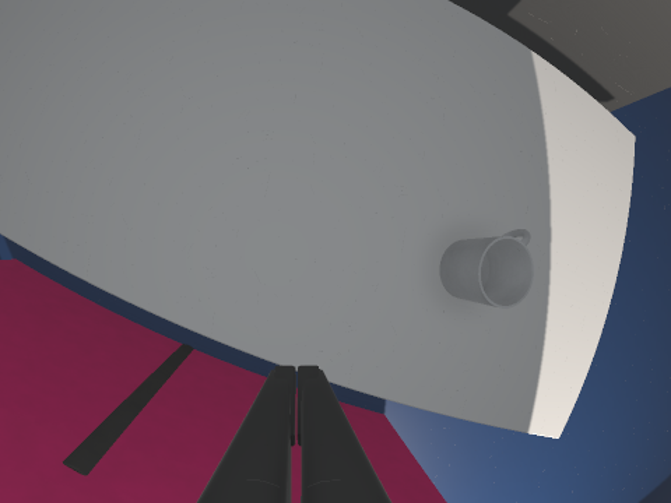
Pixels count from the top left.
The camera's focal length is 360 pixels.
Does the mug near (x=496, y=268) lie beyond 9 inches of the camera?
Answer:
Yes.
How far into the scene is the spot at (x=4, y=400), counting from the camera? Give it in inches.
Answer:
15.5 inches.
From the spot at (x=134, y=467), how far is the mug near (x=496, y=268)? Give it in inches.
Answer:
25.1 inches.
